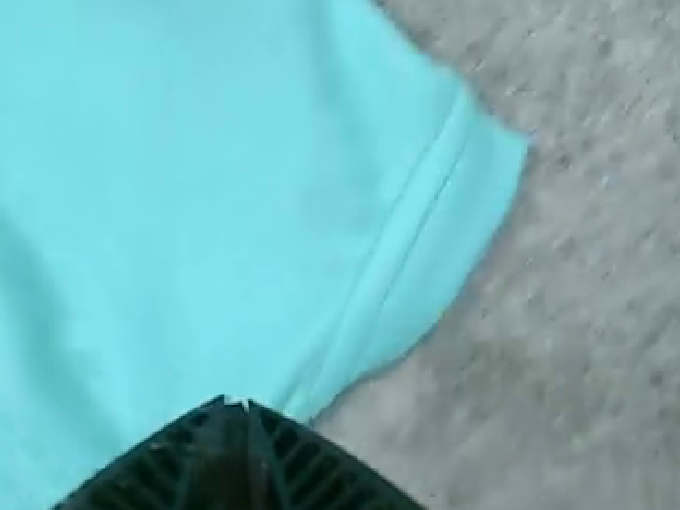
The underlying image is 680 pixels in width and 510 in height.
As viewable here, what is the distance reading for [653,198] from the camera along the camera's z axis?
21.1 centimetres

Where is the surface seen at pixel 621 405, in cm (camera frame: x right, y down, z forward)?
(7.4, 4.0, 22.4)

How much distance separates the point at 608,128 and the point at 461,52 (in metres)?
0.041

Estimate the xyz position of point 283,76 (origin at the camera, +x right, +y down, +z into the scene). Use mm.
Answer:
(-13, -39, 189)

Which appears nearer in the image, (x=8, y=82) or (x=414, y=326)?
(x=8, y=82)

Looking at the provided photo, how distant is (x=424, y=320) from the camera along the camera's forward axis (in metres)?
0.208

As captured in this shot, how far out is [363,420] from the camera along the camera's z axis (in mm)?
212

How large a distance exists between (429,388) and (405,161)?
58 mm

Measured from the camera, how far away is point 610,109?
0.667 feet

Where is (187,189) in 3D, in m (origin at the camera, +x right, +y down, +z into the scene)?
(-0.035, -0.015, 0.191)

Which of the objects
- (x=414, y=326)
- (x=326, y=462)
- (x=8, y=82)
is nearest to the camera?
(x=326, y=462)

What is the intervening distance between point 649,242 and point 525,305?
0.034 meters

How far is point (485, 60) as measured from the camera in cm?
19.5

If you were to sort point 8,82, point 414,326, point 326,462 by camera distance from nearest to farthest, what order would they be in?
point 326,462 < point 8,82 < point 414,326

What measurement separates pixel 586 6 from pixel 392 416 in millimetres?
107

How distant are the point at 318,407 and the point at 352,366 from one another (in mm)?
13

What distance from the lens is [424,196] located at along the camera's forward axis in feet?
0.658

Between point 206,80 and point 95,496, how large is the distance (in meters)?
0.108

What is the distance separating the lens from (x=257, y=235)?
0.196m

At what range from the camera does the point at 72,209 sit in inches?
7.37

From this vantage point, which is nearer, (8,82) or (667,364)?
(8,82)

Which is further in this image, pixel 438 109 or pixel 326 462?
pixel 438 109

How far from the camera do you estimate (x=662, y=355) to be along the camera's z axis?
0.728ft
